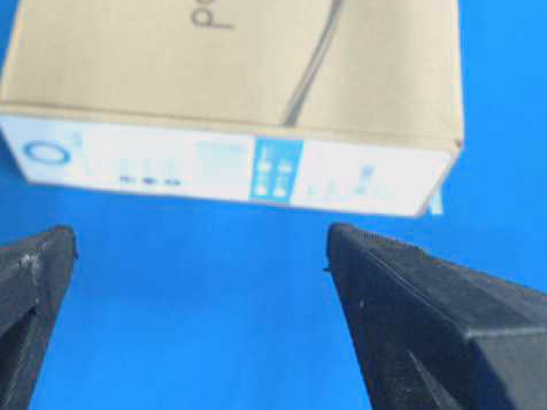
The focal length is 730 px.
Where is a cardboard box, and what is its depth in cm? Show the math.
Location: (241, 53)
Edge pixels: (1, 77), (461, 77)
Apparent size = 461 − 1 = 460 px
True size ≈ 20.2 cm
Distance from the camera = focal length × true size / apparent size = 730 × 20.2 / 460 = 32.1 cm
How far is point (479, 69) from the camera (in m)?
0.409
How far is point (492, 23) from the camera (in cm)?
42.2
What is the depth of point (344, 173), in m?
0.337
